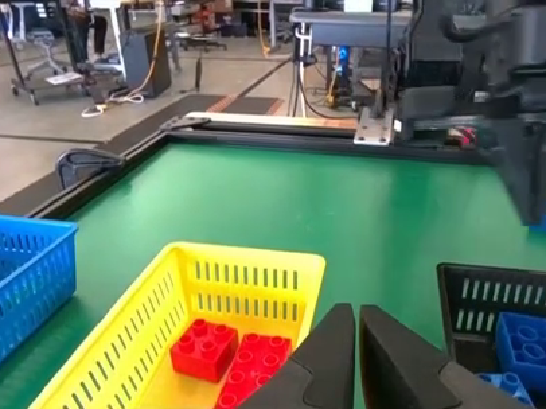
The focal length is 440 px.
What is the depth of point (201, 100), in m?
3.587
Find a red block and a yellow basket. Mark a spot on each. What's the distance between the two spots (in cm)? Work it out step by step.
Red block: pixel (203, 349), depth ~ 27.6 cm
Yellow basket: pixel (246, 288), depth ~ 31.2 cm
Gap in the image plane ~ 4.1 cm
Depth gap = 31.2 - 27.6 = 3.6 cm
Straight-line distance = sqrt(gap in the image plane**2 + depth gap**2) = sqrt(4.1**2 + 3.6**2) = 5.5 cm
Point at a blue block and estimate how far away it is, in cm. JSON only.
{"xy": [526, 343], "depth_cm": 27.7}
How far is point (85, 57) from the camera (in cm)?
385.7
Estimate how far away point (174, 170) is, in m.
0.575
